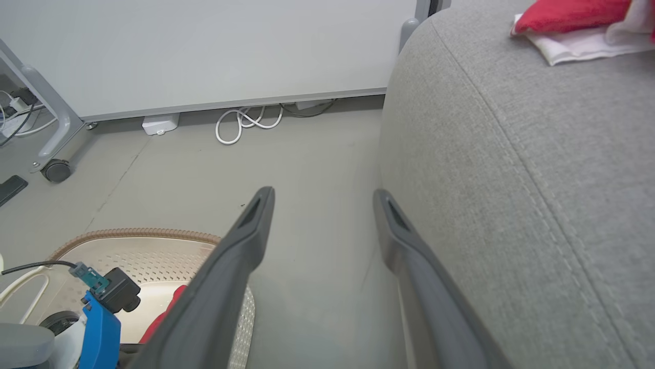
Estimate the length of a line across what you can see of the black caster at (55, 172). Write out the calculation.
True span ≈ 6.7 cm
Endpoints: (48, 180), (67, 160)
Span in the image = √((67 - 48)² + (180 - 160)²) = 28 px
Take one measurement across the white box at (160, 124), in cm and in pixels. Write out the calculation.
True span ≈ 9.9 cm
Endpoints: (142, 126), (177, 123)
Span in the image = √((177 - 142)² + (126 - 123)²) = 35 px
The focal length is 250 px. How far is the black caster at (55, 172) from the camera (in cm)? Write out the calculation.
Depth = focal length × true span / span in the image = 250 × 6.7 / 28 = 59.8 cm
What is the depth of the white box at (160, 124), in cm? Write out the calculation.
Depth = focal length × true span / span in the image = 250 × 9.9 / 35 = 70.7 cm
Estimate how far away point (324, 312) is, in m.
0.399
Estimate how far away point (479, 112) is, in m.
0.170
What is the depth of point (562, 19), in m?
0.158
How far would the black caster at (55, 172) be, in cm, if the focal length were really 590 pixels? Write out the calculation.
Depth = focal length × true span / span in the image = 590 × 6.7 / 28 = 141.2 cm
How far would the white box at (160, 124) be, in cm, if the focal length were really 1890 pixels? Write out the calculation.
Depth = focal length × true span / span in the image = 1890 × 9.9 / 35 = 534.6 cm
